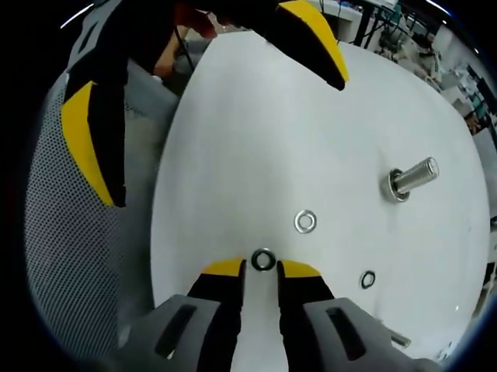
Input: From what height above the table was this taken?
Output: The camera is at 13.3 cm.
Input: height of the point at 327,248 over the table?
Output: It's 0.0 cm up.
